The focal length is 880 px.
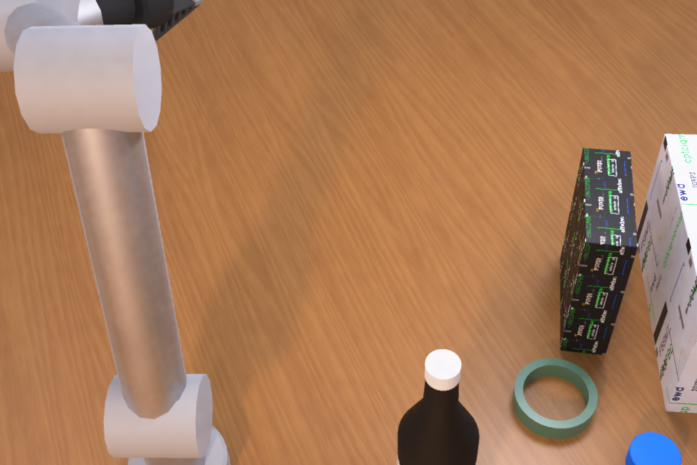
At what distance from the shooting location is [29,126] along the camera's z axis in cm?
69.9

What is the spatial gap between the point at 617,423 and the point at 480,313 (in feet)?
0.718

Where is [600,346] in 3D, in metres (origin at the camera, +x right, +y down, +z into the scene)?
(0.309, 0.139, 1.083)

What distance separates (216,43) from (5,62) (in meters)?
0.679

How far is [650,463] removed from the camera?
38.02 inches

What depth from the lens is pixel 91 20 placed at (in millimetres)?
971

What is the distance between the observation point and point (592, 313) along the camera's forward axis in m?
1.040

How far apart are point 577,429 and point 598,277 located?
7.01 inches

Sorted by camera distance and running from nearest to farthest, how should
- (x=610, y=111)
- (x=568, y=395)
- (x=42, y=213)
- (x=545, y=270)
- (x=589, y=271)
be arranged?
1. (x=589, y=271)
2. (x=568, y=395)
3. (x=545, y=270)
4. (x=42, y=213)
5. (x=610, y=111)

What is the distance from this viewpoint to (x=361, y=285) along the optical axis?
1188mm

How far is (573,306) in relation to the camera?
1.036 metres

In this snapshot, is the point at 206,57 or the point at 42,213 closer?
the point at 42,213

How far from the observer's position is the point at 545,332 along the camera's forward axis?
112.3 centimetres

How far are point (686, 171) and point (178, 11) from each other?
25.84 inches

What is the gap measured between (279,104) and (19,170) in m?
0.421

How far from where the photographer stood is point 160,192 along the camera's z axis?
4.344ft

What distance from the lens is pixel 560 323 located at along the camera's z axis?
1.121 metres

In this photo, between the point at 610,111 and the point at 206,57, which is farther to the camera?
the point at 206,57

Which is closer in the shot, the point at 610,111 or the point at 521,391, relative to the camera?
the point at 521,391

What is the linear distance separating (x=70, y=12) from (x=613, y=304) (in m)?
0.684

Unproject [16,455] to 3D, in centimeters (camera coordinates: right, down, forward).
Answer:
(-38.9, 26.1, 103.4)

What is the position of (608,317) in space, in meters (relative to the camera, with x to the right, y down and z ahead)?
(0.307, 0.101, 1.041)

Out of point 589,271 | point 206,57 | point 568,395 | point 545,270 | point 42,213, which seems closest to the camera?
point 589,271
